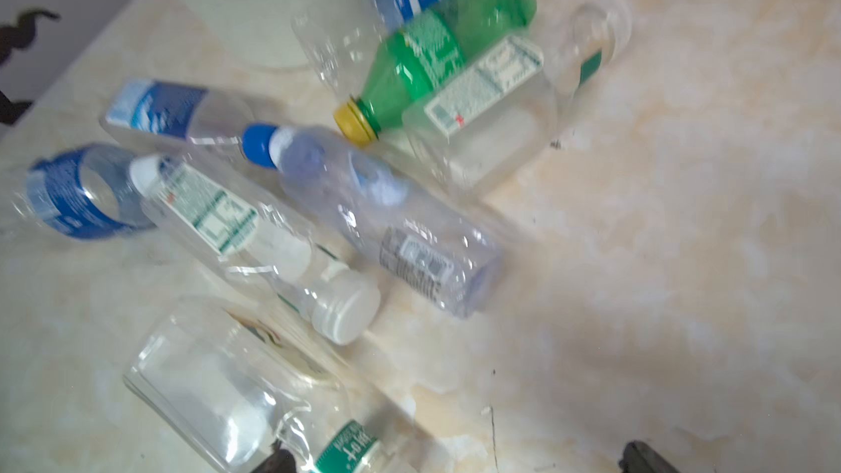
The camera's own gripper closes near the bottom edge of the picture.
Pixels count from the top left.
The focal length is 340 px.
Input: Which is nearer the gripper, the blue label located at 62,204 or the green plastic bottle located at 458,28?
(A) the green plastic bottle
(B) the blue label
Output: (A)
Input: Is the white-capped bottle located at 251,239 inside 3.1in of the manipulator's finger tips?
(A) Yes
(B) No
Output: (B)
